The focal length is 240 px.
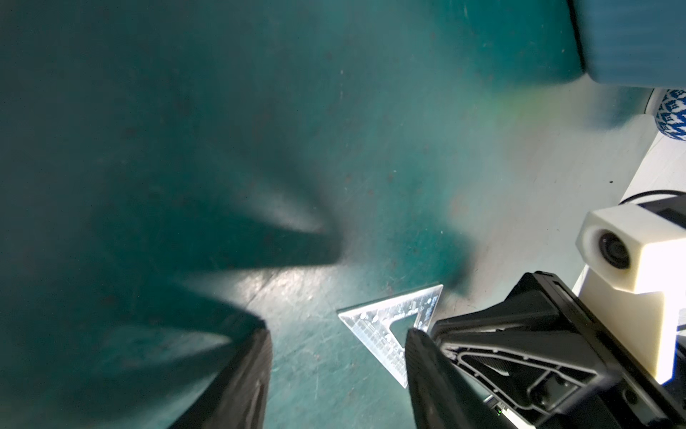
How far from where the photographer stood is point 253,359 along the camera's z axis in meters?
0.076

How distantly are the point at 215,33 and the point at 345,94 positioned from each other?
3.9 cm

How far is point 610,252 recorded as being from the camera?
0.394ft

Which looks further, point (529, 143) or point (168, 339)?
point (529, 143)

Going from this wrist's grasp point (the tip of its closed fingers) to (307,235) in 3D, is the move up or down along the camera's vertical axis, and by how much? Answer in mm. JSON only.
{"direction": "up", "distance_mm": 41}

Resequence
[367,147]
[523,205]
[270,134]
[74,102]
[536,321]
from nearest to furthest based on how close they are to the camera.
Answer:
[74,102] → [270,134] → [367,147] → [536,321] → [523,205]

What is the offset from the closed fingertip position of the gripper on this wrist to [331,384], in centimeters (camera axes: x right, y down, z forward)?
(-0.5, 4.0, 3.7)

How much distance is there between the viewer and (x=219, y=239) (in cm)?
7.3

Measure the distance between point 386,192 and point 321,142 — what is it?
3.9 cm

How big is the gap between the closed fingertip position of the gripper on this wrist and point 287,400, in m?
0.049

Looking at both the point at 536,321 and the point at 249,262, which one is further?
the point at 536,321

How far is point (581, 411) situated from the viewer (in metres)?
0.141

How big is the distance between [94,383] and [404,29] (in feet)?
0.459

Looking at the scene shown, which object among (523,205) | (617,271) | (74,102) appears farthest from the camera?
(523,205)

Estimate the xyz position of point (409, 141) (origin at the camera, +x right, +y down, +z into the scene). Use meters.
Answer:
(0.030, -0.027, 0.103)

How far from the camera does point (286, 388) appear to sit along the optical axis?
11.3cm

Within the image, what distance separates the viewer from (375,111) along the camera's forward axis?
88 mm

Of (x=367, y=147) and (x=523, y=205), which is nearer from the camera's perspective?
(x=367, y=147)

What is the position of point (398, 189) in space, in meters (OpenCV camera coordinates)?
(0.026, -0.008, 0.109)

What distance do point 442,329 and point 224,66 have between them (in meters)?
0.183

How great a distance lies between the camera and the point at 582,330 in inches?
5.58

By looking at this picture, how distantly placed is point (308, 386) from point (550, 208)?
0.914ft

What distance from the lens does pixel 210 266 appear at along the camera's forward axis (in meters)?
0.074

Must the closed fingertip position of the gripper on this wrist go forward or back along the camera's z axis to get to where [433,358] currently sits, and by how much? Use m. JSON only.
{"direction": "back", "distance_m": 0.020}

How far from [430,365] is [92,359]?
3.75 inches

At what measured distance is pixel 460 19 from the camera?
97 mm

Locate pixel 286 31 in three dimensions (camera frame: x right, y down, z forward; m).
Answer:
(-0.014, -0.044, 0.064)
